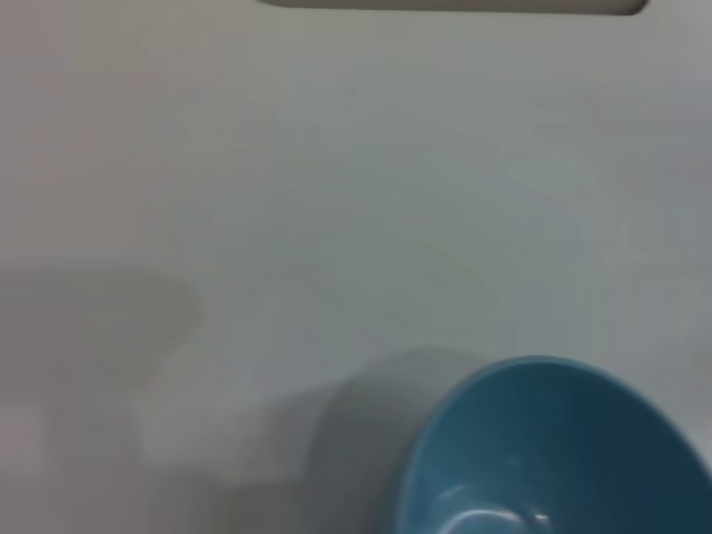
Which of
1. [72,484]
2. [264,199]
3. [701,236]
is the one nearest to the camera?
[72,484]

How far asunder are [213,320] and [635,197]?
28.8 cm

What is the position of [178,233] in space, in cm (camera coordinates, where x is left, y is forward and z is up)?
(7.8, 31.0, 1.7)

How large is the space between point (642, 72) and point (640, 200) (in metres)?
0.124

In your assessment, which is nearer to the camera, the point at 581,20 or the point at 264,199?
the point at 264,199

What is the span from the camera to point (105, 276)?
28.9 cm

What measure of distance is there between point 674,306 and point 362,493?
232mm

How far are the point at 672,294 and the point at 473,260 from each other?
0.441ft

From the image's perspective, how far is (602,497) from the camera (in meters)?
0.291

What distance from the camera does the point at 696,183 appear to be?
0.466 m

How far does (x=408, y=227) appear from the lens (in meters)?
0.360

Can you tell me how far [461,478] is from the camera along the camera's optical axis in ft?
0.963

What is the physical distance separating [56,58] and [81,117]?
0.036m

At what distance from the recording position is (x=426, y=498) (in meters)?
0.287

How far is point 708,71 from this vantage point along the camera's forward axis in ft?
1.761

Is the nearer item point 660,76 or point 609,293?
point 609,293

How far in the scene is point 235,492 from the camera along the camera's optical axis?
0.887ft

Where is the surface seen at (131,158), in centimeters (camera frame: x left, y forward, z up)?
(10.1, 31.9, 5.2)

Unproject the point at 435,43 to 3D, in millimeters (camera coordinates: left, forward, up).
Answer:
(-55, 435, 144)

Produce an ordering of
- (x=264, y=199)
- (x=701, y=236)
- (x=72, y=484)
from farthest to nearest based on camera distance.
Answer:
(x=701, y=236), (x=264, y=199), (x=72, y=484)

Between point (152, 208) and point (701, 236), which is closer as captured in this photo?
point (152, 208)

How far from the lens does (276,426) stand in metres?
0.287

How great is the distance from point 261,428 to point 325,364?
0.042 meters
